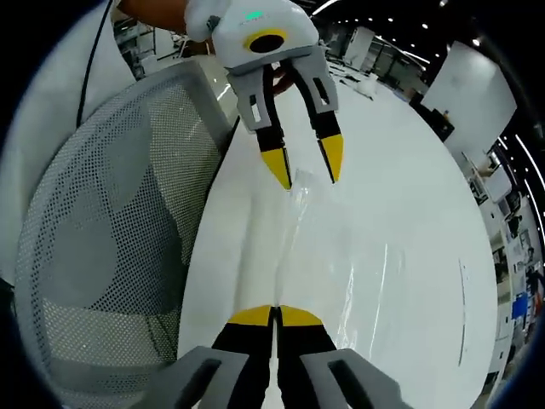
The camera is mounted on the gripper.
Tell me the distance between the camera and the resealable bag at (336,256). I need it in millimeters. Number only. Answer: 221
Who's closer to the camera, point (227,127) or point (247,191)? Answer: point (247,191)
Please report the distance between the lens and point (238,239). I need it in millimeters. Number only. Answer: 209
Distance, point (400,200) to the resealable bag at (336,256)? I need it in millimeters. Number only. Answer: 215
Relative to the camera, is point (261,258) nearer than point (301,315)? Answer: no
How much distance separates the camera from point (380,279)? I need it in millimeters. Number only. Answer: 214
